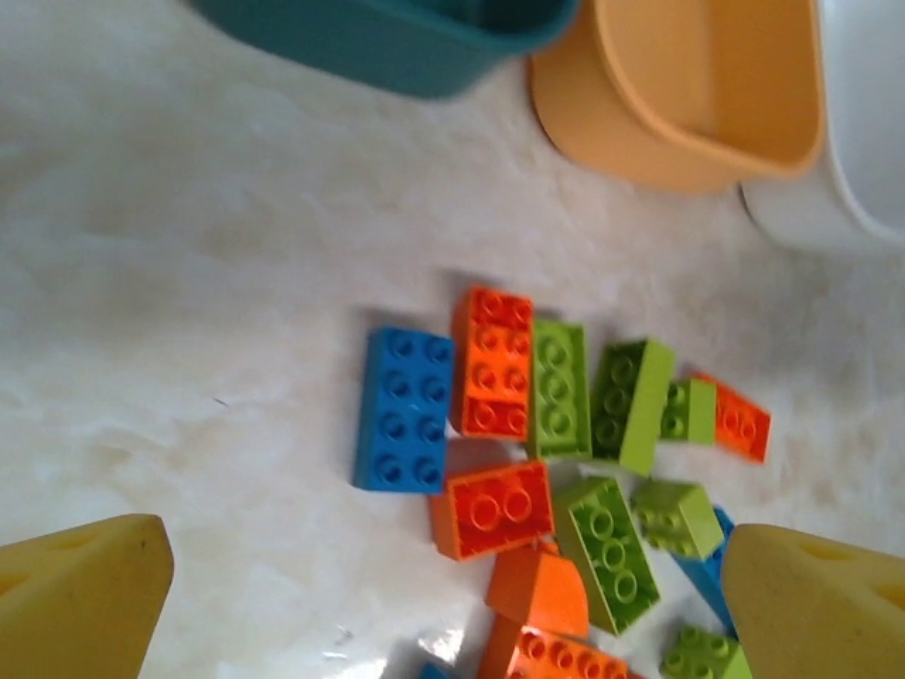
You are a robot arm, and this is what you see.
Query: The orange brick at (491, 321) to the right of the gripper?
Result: yes
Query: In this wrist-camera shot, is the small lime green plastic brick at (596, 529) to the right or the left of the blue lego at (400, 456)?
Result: right
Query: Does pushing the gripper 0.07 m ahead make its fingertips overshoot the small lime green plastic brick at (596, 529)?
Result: no
